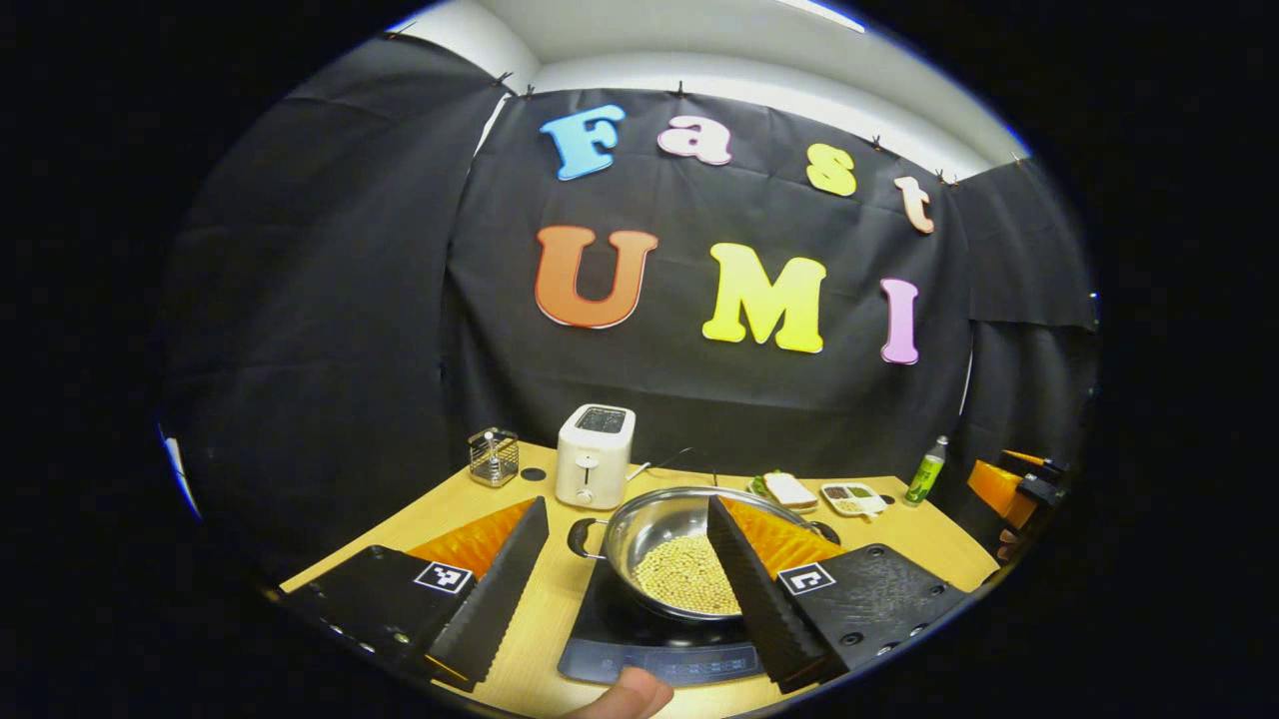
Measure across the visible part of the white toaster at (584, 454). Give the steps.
Real span ~ 11.9 cm
Edge pixels: (557, 450), (629, 462)
Span in the image = sqrt((629 - 557)**2 + (462 - 450)**2) = 73 px
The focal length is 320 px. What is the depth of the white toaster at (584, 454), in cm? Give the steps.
Distance = focal length * real span / span in the image = 320 * 11.9 / 73 = 52.2 cm
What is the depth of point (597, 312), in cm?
78.4
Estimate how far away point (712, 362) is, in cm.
79.7
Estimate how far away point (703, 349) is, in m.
0.80
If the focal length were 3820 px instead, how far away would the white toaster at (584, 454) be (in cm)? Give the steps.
Distance = focal length * real span / span in the image = 3820 * 11.9 / 73 = 622.7 cm
